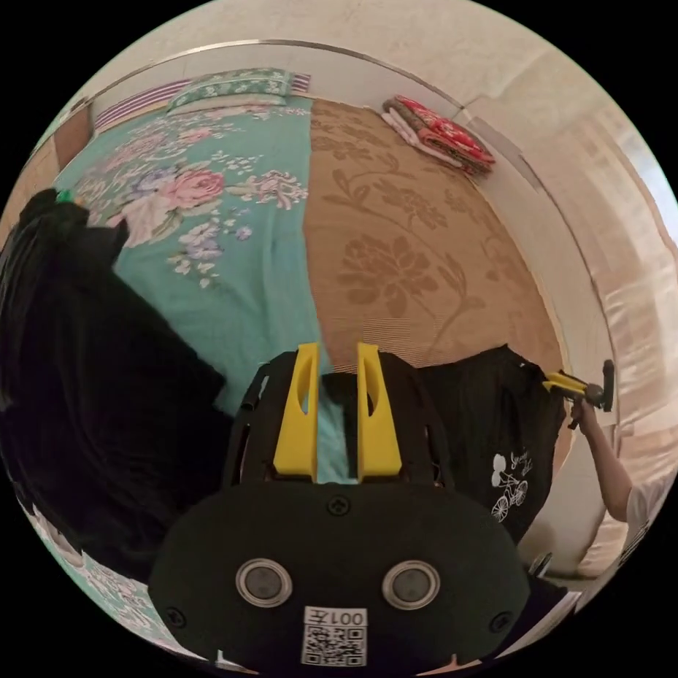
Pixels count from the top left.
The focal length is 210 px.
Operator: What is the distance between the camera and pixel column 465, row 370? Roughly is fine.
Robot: Roughly 30 cm.
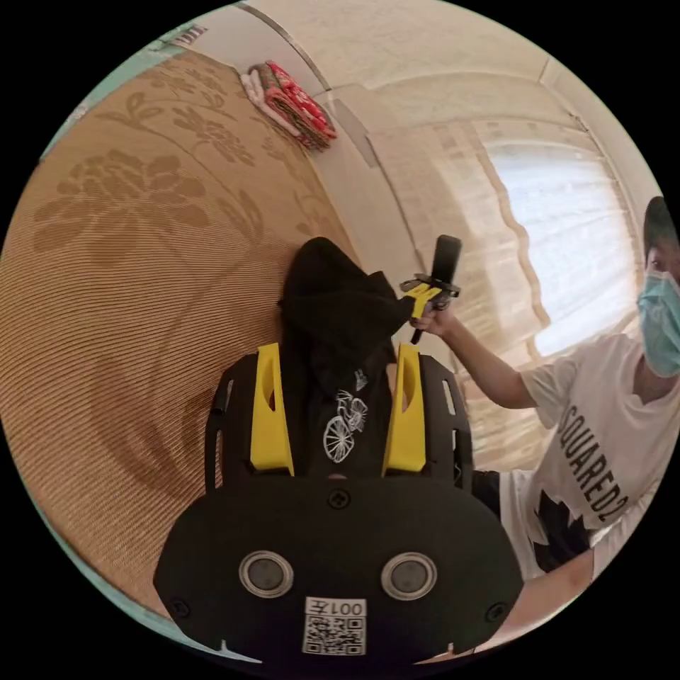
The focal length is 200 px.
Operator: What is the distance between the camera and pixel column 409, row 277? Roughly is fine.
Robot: Roughly 83 cm.
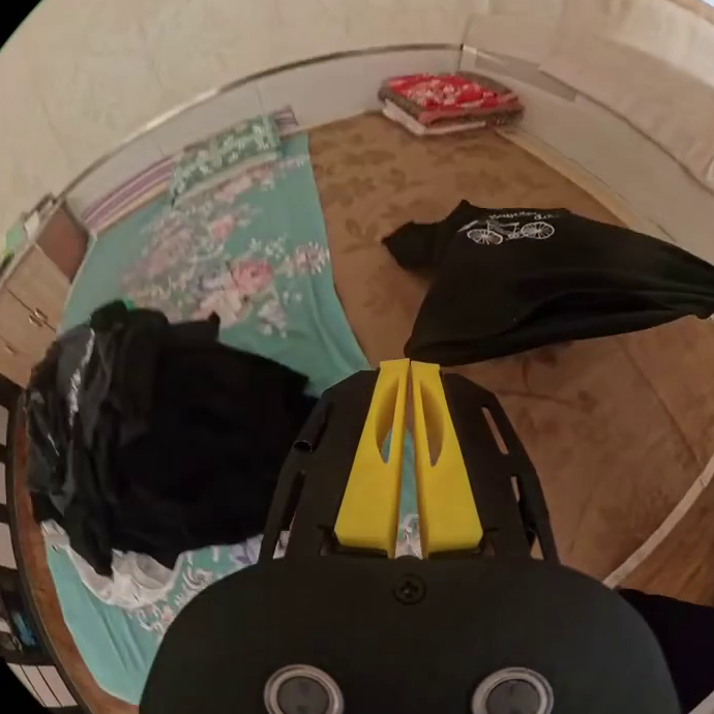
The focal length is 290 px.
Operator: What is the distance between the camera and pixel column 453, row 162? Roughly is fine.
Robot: Roughly 79 cm.
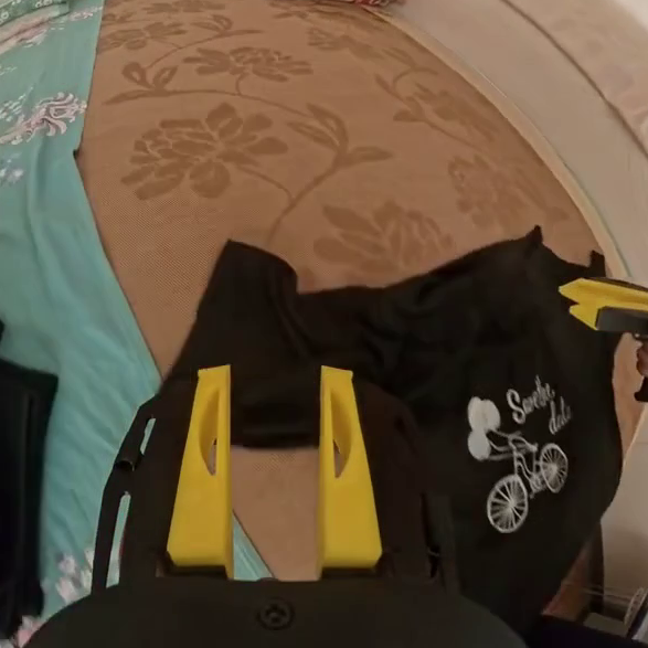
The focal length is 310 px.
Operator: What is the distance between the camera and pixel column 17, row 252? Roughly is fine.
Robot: Roughly 20 cm.
